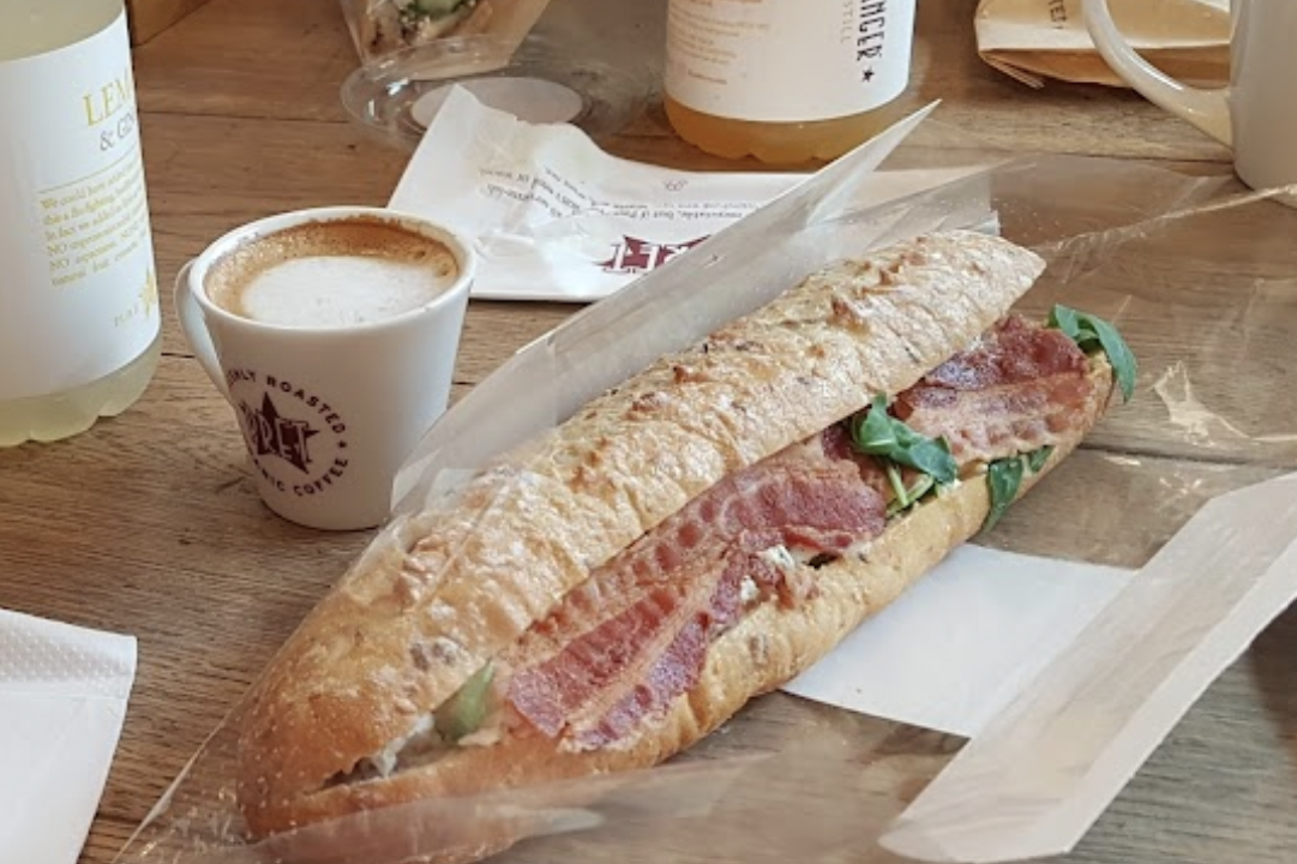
Is the surface at column 584, row 210 in front of the baguette sandwich at column 678, row 539, as seen from the camera? (yes/no)
no
What is the depth value of the clear plastic sandwich wrapper at column 1068, row 549? No need to be exact. Don't use digits.
fifty-three centimetres
depth of the surface at column 85, row 336
No need to be exact. Don't use digits.
fifty-six centimetres
Distance from camera to the surface at column 352, row 231: does it exceed 40 centimetres? (yes/no)
yes
I'm wondering how far the baguette sandwich at column 678, row 539 is from the clear plastic sandwich wrapper at column 1068, row 549. No need to be exact. Don't use digits.
nine centimetres
